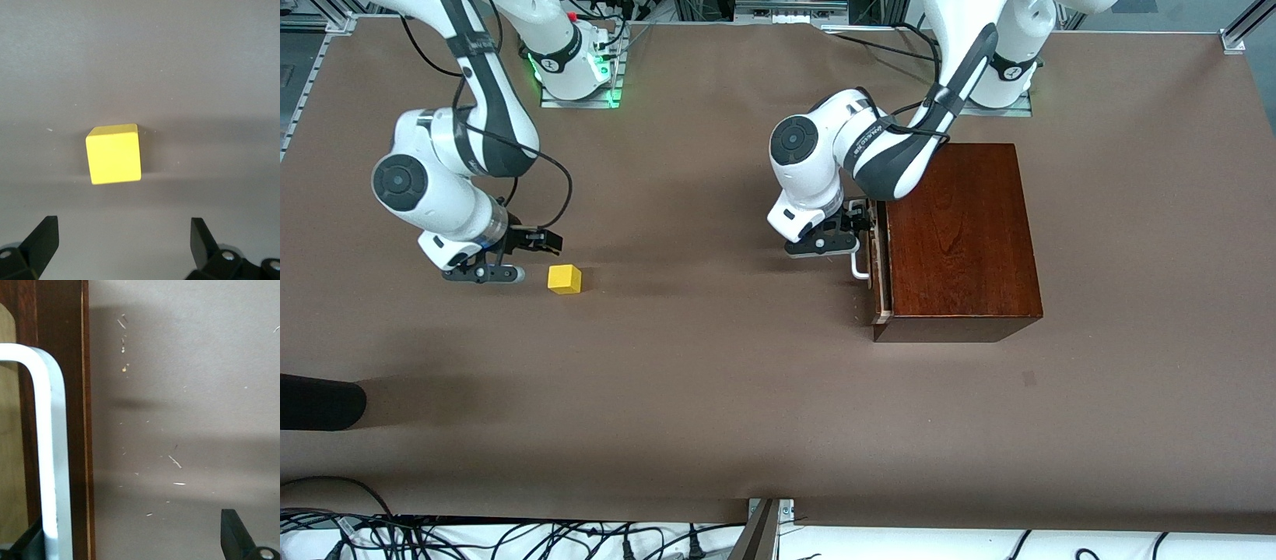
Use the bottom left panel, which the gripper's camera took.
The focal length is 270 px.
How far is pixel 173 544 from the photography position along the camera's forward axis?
27.9cm

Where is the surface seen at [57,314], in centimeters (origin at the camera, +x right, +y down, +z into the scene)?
(-6.5, -8.4, 21.8)

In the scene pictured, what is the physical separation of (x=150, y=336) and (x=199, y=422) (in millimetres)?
93

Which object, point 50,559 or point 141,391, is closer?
point 50,559

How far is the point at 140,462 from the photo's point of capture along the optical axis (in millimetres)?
277

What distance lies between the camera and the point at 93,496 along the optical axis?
297 millimetres

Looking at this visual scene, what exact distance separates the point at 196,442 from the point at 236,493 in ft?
0.198

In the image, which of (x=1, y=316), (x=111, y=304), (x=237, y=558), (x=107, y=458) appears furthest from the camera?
(x=107, y=458)

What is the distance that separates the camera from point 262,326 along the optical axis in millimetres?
226

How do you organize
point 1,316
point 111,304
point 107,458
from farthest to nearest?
point 107,458 > point 111,304 > point 1,316

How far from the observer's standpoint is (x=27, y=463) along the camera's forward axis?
15.5 centimetres

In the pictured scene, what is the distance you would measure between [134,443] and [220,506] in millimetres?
104

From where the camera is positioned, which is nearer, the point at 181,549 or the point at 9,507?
the point at 9,507

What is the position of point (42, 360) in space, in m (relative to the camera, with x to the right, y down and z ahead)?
(-0.041, -0.025, 0.118)

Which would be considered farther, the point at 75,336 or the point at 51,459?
the point at 75,336

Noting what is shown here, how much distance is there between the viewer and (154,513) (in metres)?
0.280

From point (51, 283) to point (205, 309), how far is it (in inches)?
5.06

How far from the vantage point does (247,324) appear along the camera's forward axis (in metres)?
0.229

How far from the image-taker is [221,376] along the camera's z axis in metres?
0.242

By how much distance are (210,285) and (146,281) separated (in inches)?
2.31

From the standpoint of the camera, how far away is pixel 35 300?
0.161 meters

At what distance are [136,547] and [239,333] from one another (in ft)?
0.780

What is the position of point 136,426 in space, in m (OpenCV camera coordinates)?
(-0.003, 0.007, 0.272)
